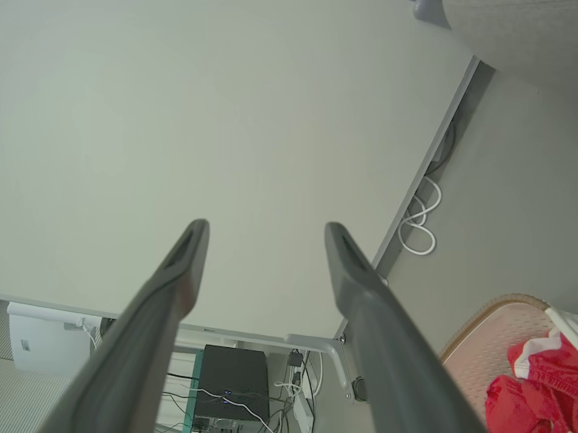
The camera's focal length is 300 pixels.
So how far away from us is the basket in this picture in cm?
Approximately 44.3 cm.
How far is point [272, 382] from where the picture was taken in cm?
Approximately 201.1 cm.
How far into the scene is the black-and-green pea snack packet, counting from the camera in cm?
Can't see any black-and-green pea snack packet.
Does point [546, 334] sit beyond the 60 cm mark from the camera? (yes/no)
No.
